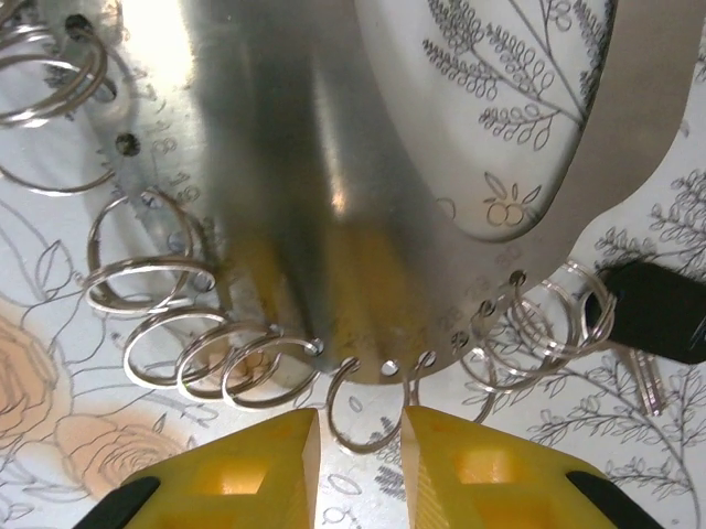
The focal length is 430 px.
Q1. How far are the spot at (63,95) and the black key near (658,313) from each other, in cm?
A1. About 14.1 centimeters, straight-line.

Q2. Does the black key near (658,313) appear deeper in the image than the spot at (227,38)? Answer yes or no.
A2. Yes.

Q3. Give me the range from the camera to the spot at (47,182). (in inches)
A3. 3.1 inches, roughly.

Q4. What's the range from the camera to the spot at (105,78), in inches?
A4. It's 3.0 inches away.

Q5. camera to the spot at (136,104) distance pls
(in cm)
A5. The depth is 7.7 centimeters.

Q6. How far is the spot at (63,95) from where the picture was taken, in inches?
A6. The depth is 3.0 inches.

